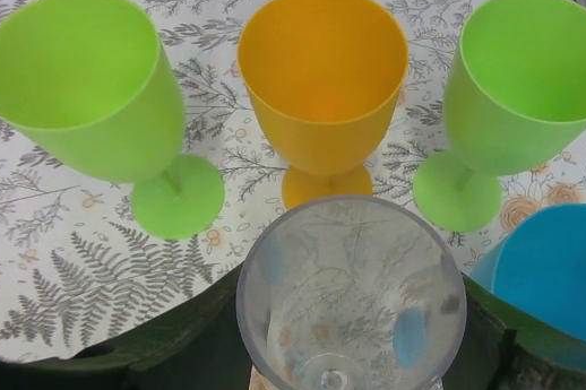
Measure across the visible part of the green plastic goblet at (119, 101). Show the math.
Physical size ≈ 17.9 cm
Edge pixels: (9, 16), (222, 181)
Size in the image = √((222 - 9)² + (181 - 16)²) = 269 px
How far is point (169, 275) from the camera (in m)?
0.339
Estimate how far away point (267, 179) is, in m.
0.371
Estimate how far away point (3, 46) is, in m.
0.213
